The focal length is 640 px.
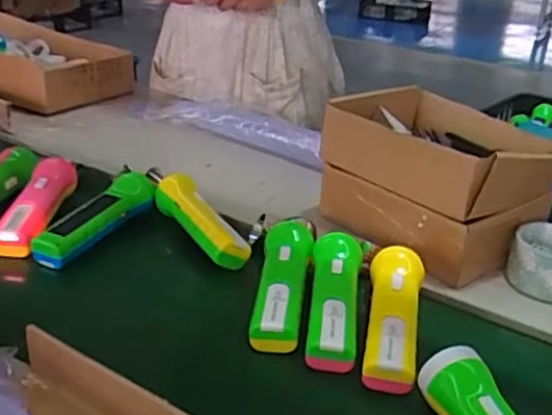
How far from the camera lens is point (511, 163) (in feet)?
2.071

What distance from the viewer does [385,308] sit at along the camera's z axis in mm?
580

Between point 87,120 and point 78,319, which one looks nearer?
point 78,319

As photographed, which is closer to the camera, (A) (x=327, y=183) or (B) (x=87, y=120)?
(A) (x=327, y=183)

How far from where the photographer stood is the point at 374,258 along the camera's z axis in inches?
25.45

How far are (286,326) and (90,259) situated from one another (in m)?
0.264

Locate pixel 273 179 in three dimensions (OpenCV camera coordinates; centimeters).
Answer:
(-0.3, -3.9, 88.8)

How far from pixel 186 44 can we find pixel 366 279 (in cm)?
69.3

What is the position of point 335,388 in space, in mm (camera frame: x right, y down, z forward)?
(50, 154, 552)

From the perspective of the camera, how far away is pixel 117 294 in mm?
707

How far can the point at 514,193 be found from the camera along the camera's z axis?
2.187ft

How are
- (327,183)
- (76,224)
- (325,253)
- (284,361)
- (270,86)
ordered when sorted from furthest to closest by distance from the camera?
(270,86), (327,183), (76,224), (325,253), (284,361)

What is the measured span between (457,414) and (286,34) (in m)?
0.805

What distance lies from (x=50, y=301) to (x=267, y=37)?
62.7cm

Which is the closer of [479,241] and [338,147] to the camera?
[479,241]

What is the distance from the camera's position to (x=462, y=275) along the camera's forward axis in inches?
26.44

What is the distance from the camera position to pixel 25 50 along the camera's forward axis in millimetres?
1251

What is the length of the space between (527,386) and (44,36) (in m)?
1.134

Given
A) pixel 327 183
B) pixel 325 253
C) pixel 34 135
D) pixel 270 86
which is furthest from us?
pixel 270 86

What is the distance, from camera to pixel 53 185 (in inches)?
30.41

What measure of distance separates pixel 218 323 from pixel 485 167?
31.0 centimetres

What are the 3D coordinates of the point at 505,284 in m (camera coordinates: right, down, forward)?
(0.239, 0.080, 0.674)

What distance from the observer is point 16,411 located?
17.26 inches
